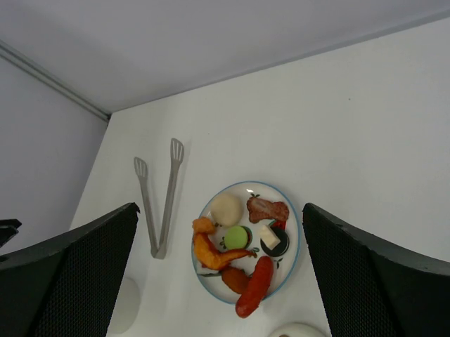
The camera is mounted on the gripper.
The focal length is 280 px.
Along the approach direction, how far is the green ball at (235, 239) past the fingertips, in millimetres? 132 millimetres.
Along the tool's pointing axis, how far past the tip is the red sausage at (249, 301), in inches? 1.0 inches.
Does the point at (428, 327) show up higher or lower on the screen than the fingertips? Lower.
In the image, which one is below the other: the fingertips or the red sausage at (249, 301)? The red sausage at (249, 301).
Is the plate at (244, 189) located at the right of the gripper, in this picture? Yes.
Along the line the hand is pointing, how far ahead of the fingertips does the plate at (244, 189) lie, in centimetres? 21.9 centimetres.
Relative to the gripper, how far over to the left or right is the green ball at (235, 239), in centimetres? Right by 2.2 centimetres.
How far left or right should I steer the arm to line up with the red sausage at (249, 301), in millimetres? Right by 38 millimetres.
